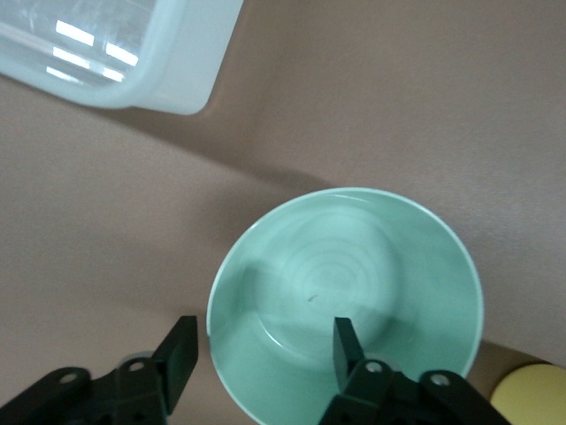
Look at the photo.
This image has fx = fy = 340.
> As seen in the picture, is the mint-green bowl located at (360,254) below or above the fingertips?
Above
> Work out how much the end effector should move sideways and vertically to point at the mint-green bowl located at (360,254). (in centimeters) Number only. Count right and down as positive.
(+5.1, -3.9)
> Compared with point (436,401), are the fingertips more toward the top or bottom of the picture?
Top
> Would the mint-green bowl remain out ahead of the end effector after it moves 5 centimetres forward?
No
